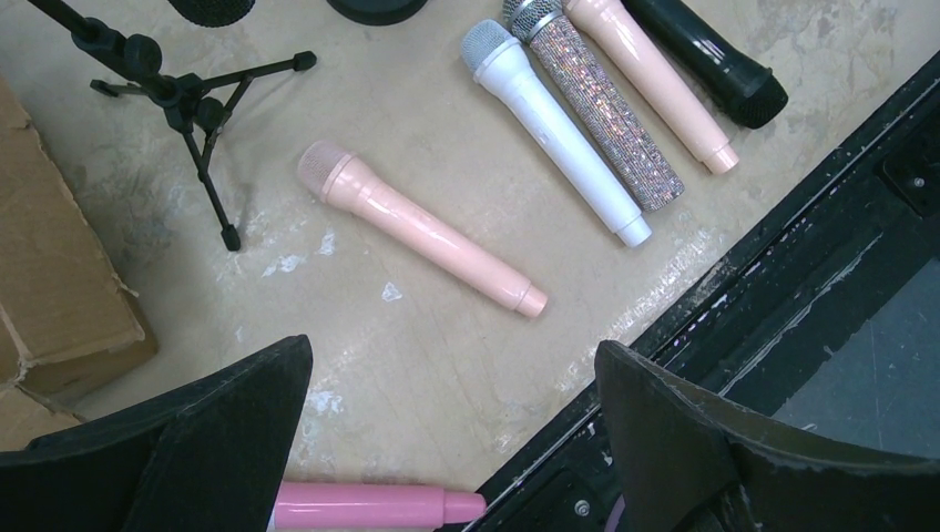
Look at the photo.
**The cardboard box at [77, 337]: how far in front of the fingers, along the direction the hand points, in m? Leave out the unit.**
0.083

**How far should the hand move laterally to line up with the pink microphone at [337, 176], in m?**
left 0.102

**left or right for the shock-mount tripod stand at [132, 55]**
left

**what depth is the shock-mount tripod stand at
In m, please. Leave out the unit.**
0.262

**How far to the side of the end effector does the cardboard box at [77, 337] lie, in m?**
left 0.240

